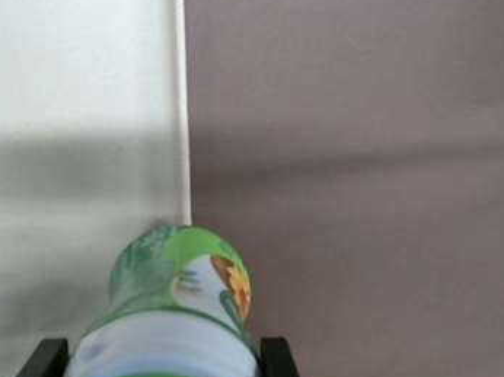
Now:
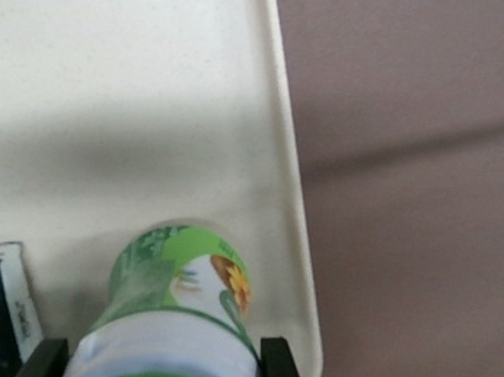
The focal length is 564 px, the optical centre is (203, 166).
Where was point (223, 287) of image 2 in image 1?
moved
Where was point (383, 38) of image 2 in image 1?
[273, 137]
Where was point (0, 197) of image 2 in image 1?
out of view
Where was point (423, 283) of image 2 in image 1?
[288, 339]
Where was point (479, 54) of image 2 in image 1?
[348, 159]
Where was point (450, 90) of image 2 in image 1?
[323, 185]
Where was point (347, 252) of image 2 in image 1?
hidden
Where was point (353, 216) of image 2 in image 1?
hidden
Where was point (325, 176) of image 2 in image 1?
hidden
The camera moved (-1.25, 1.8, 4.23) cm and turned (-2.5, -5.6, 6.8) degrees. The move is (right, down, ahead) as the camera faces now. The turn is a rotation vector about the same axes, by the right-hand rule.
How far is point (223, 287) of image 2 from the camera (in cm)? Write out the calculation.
Match in image 1: it moved, so can't triangulate
Depth by eye: about 17.4 cm
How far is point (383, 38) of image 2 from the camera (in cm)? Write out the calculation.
Match in image 1: (273, 137)
Lens distortion: small
Corrected for the turn = (273, 137) rotated by (2.5, 5.6, -6.8) degrees = (325, 100)
Parallax in y = 100 - 38 = 62 px
Pixels from centre = 100 - 166 = -66 px
Depth = (focal length * move down - pixels from centre * move ahead) / parallax = (564 * 1.8 - (-66) * 4.23) / 62 = (1015.2 - (-279.18)) / 62 = 1294.38 / 62 = 20.9 cm
